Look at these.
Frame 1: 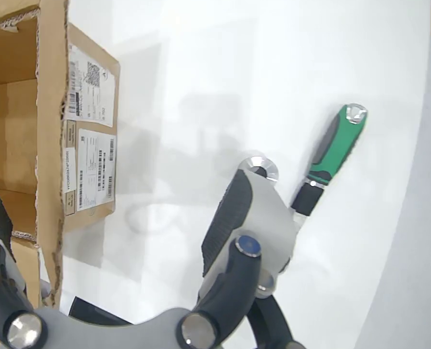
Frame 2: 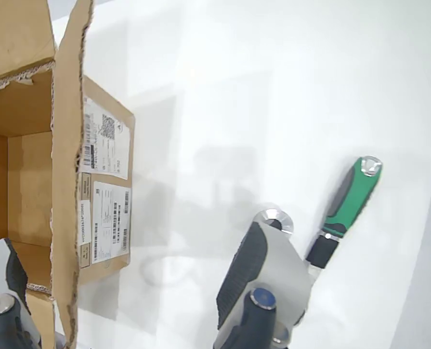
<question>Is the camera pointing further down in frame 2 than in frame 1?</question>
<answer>no</answer>
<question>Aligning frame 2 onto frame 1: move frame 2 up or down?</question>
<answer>up</answer>
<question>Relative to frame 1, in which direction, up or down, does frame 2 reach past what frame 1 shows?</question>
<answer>up</answer>
